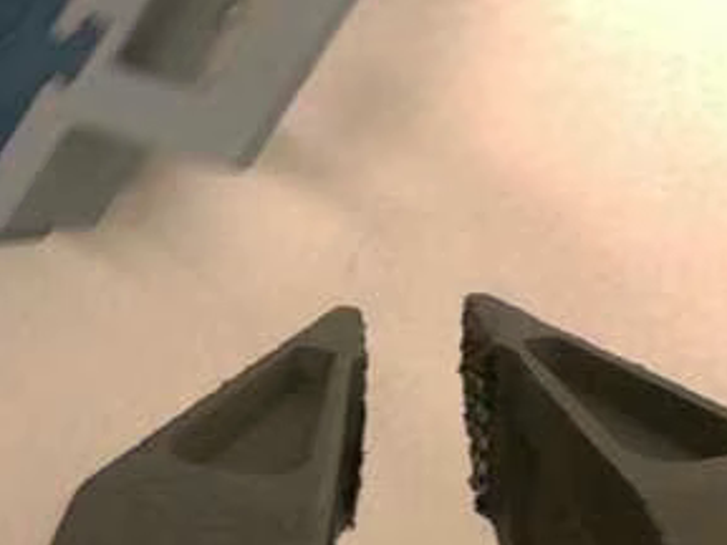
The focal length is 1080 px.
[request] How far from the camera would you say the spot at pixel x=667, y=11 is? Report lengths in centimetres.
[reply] Roughly 31.5 centimetres
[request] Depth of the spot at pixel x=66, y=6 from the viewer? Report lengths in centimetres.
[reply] Roughly 23.5 centimetres
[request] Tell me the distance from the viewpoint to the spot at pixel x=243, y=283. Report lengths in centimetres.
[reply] Roughly 32.6 centimetres
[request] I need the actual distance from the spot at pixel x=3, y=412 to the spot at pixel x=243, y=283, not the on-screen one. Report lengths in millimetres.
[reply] Roughly 83 millimetres
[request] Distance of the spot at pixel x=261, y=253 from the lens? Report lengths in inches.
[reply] Roughly 12.8 inches
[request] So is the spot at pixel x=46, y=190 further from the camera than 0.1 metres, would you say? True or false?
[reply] True
